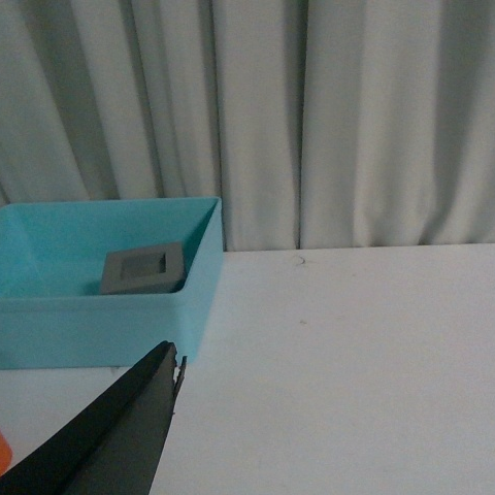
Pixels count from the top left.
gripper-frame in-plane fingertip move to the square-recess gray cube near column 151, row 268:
0.175 m to the left, 0.188 m down
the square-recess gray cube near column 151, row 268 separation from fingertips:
0.418 m
